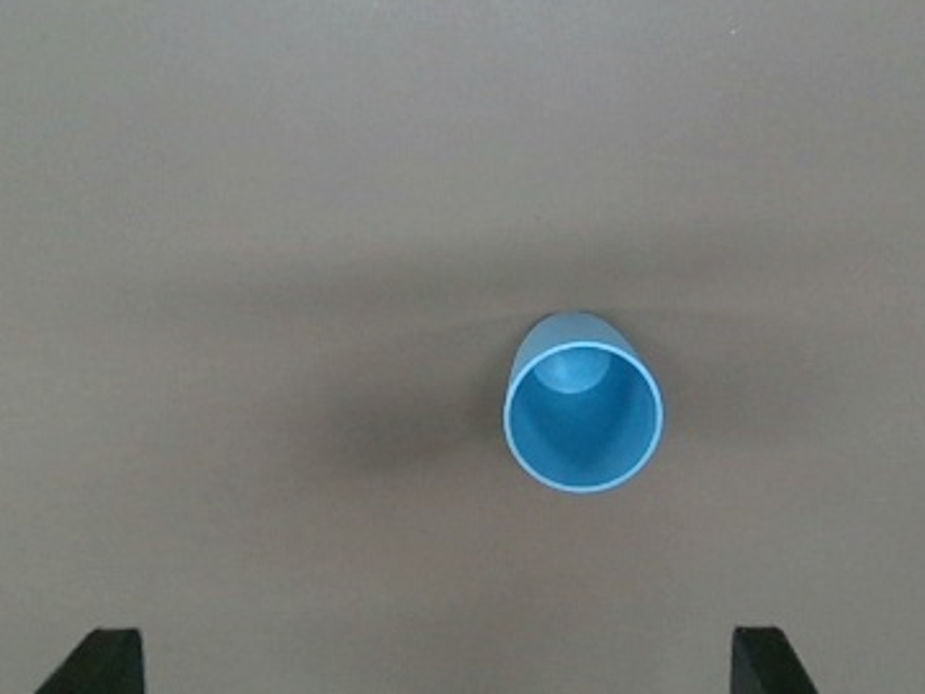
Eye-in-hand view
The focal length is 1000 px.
Query: Does the blue cup at column 584, row 402 sit on the left-hand side of the gripper in this picture? Reply YES or NO.
Result: NO.
Query: Robot, how far forward along the gripper's axis is the blue cup at column 584, row 402 from your fingertips, in mm? Digits only.
Result: 409
